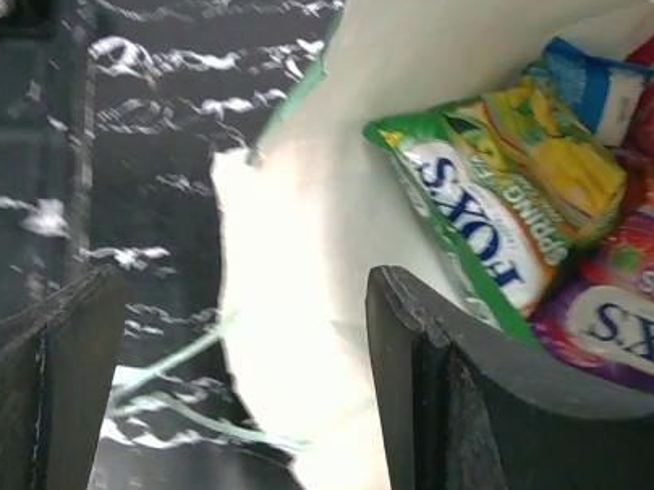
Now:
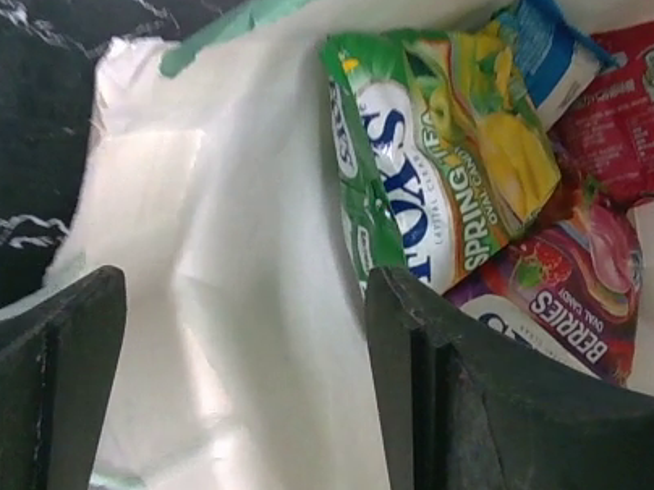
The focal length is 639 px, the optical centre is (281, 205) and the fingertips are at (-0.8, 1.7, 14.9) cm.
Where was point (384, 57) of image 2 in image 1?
[425, 125]
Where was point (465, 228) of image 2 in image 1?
[531, 230]
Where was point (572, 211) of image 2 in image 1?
[646, 196]
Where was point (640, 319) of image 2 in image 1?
out of view
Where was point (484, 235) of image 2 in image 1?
[552, 232]
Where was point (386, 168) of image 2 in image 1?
[447, 201]
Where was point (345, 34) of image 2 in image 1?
[386, 118]
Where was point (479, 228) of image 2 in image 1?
[545, 227]
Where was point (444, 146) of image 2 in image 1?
[498, 175]
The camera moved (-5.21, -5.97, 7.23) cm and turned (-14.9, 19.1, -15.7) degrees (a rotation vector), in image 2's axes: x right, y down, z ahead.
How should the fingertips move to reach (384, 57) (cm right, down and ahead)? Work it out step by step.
Same point in image 1: (425, 125)
Lens distortion: small
Without the rotation = (425, 125) rotated by (14.9, -19.1, 15.7) degrees = (254, -33)
Shift in x = 254 − 384 = -130 px
Pixels from centre = 254 − 281 = -27 px
Depth = (focal length × move right − pixels from centre × move ahead) ÷ shift = (639 × (-5.21) − (-27) × 7.23) ÷ (-130) = (-3329.19 − (-195.21)) ÷ (-130) = -3133.98 ÷ (-130) = 24.1 cm
Right of the camera = (x − centre x) × depth ÷ focal length = (384 − 281) × 24.1 ÷ 639 = 3.9 cm
Down from the camera = (y − centre y) × depth ÷ focal length = (57 − 205) × 24.1 ÷ 639 = -5.6 cm
Offset = (right, down, depth) − fingertips = (3.9, -5.6, 24.1) − (-0.8, 1.7, 14.9) = (4.7, -7.3, 9.2) cm
Would the fingertips close on that exact spot? no
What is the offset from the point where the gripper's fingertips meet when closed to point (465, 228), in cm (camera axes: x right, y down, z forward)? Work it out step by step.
Same point in image 1: (531, 230)
Lens distortion: small
Without the rotation = (531, 230) rotated by (14.9, -19.1, 15.7) degrees = (317, 102)
Shift in x = 317 − 465 = -148 px
Pixels from centre = 317 − 281 = 36 px
Depth = (focal length × move right − pixels from centre × move ahead) ÷ shift = (639 × (-5.21) − 36 × 7.23) ÷ (-148) = (-3329.19 − 260.28) ÷ (-148) = -3589.47 ÷ (-148) = 24.3 cm
Right of the camera = (x − centre x) × depth ÷ focal length = (465 − 281) × 24.3 ÷ 639 = 7.0 cm
Down from the camera = (y − centre y) × depth ÷ focal length = (228 − 205) × 24.3 ÷ 639 = 0.9 cm
Offset = (right, down, depth) − fingertips = (7.0, 0.9, 24.3) − (-0.8, 1.7, 14.9) = (7.8, -0.8, 9.4) cm
Would the fingertips close on that exact spot? no
